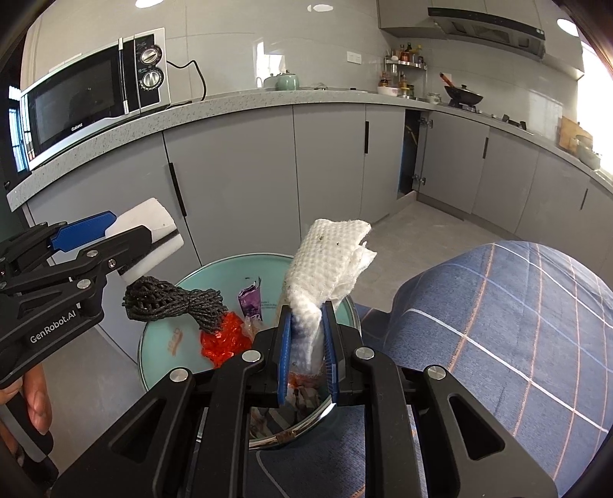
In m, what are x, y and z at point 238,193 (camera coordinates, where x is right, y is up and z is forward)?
(-0.187, 0.166, 0.653)

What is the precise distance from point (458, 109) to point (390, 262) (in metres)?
1.159

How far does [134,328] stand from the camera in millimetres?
580

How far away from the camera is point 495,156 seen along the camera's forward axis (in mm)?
1055

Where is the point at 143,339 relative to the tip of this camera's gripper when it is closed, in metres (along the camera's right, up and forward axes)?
(-0.160, -0.052, 0.055)

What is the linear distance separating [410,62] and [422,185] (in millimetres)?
1145

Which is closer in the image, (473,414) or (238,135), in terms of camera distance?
(473,414)

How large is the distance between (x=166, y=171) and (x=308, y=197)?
0.517 metres

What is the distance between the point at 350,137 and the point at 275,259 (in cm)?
76.8

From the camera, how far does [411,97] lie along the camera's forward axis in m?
1.633

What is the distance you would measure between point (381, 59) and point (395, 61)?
12.3 centimetres

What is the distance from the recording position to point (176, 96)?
796mm

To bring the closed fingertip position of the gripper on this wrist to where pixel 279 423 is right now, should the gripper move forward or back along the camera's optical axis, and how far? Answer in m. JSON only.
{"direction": "forward", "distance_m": 0.077}

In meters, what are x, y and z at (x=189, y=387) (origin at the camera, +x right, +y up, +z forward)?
(-0.035, -0.041, 0.057)

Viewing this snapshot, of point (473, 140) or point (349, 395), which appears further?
point (473, 140)

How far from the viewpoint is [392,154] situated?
1.131m

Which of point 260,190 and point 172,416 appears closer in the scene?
point 172,416

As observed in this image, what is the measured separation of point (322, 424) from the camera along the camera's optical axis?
13.1cm

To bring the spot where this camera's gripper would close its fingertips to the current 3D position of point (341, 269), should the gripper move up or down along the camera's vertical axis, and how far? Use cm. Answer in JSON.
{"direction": "up", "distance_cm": 2.7}

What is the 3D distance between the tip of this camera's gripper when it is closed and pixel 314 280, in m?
0.023

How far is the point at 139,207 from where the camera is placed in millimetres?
152

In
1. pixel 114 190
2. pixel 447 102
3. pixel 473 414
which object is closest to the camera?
pixel 473 414

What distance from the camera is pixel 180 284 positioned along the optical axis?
0.830ft

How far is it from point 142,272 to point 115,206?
0.448 metres

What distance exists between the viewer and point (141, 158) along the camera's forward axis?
0.418 metres

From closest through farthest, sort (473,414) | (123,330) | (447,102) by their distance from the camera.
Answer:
(473,414), (123,330), (447,102)

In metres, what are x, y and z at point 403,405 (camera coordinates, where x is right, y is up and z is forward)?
(0.027, -0.041, 0.050)
